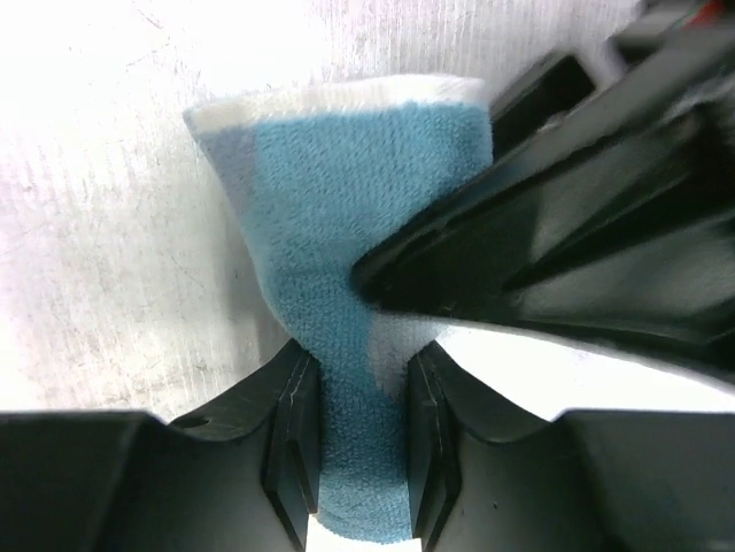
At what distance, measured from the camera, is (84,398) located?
146mm

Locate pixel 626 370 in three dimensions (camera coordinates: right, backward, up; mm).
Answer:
(133, -229, -49)

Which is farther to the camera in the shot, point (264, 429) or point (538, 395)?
point (538, 395)

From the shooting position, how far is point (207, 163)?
13.3 centimetres

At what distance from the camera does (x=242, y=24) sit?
0.123 metres

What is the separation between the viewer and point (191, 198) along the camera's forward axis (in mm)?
135

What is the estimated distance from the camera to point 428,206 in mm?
102

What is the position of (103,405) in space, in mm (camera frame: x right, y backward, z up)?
(-87, -149, -44)

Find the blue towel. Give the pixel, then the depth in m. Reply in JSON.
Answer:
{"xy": [345, 207], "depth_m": 0.103}

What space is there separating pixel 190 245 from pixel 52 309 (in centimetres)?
4.4

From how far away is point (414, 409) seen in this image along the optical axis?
0.108 meters

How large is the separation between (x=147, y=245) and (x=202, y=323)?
0.102 ft

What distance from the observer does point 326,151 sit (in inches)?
3.91

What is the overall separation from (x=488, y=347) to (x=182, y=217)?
0.132 metres

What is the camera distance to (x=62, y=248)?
0.129 metres

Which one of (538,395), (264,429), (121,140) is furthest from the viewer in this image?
(538,395)

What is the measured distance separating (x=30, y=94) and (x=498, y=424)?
0.440 ft

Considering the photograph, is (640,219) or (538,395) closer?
(640,219)
